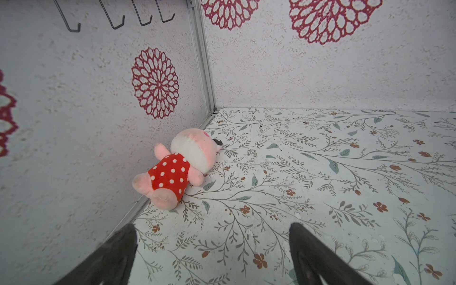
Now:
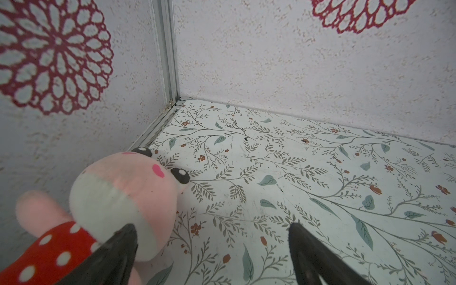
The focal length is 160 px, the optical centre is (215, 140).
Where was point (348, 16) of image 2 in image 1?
[325, 32]
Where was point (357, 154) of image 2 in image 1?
[348, 126]
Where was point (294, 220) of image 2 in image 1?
[286, 163]
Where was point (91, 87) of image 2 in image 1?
[170, 105]
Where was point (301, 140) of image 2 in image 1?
[303, 122]
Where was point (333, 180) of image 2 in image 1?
[321, 143]
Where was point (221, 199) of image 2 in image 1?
[241, 156]
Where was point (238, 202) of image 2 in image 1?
[251, 156]
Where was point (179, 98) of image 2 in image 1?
[215, 109]
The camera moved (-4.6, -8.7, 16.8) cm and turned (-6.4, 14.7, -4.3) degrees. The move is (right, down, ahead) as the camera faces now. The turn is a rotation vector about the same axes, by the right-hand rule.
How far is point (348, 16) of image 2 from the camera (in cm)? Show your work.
Same point in image 1: (325, 32)
Lens distortion: small, but non-square pixels can throw off triangulation
Depth ≈ 30.6 cm
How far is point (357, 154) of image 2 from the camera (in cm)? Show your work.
Same point in image 1: (348, 126)
Lens distortion: small
With the camera's turn undone = (348, 126) rotated by (6.4, -14.7, 4.3) degrees = (292, 118)
Disparity in x = 292 - 357 = -65 px
Pixels from centre = 292 - 215 = 77 px
Depth = (focal length * move right - pixels from centre * move ahead) / disparity = (160 * (-4.6) - 77 * 16.8) / (-65) = (-736 - 1293.6) / (-65) = -2029.6 / (-65) = 31.2 cm
